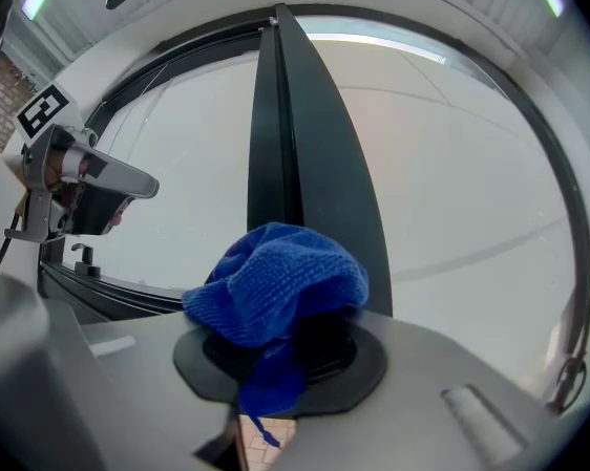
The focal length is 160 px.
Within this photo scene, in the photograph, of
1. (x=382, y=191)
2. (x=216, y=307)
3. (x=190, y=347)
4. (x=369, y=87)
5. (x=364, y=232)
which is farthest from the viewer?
(x=369, y=87)

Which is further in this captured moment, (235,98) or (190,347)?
(235,98)

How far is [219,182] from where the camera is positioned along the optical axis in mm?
230

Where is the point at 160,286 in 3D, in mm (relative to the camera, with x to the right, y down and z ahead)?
(-216, 89, 202)

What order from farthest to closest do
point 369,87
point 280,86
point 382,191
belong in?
point 369,87 > point 382,191 > point 280,86

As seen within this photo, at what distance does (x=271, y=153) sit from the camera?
136 mm

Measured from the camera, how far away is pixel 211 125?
0.849ft

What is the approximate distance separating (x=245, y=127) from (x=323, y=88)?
0.564ft

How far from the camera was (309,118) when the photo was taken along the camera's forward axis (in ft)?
0.441

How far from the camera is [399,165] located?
22.6 centimetres

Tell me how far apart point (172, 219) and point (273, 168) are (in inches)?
8.28

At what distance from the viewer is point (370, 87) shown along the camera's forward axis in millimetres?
265

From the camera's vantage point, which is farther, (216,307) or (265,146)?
(265,146)

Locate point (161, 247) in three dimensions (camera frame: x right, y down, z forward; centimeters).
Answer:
(-22.3, 2.4, 21.4)

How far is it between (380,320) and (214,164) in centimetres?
29.8

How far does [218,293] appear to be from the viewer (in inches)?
2.76

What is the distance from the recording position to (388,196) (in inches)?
8.54

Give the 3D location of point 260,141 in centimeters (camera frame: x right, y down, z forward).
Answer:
(-3.4, -9.7, 14.3)

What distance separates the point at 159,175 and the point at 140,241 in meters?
0.139

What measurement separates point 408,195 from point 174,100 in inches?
25.67

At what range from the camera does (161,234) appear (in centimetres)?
21.8

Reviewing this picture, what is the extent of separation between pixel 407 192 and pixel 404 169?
0.044 m

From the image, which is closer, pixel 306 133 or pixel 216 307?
pixel 216 307
